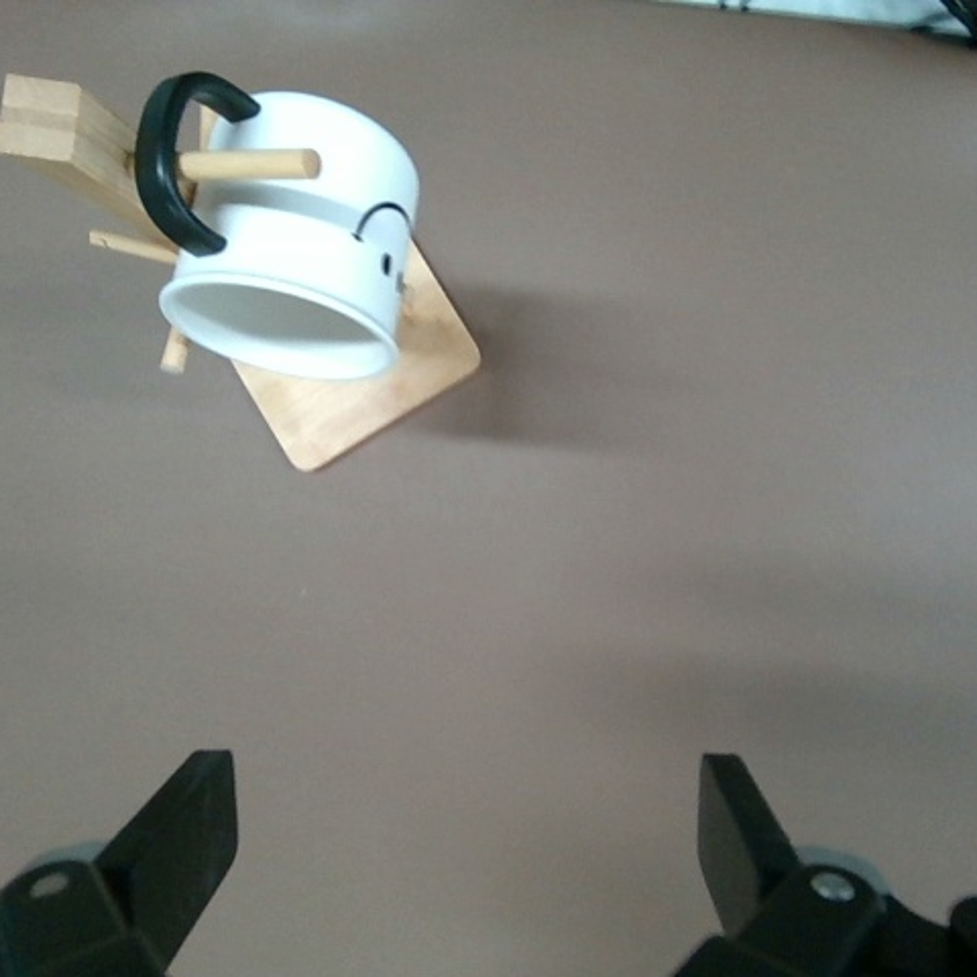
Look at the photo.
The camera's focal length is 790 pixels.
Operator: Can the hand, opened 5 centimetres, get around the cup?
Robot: no
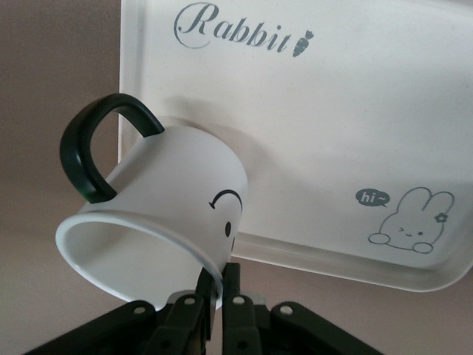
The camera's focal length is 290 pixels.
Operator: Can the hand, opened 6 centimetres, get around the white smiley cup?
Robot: no
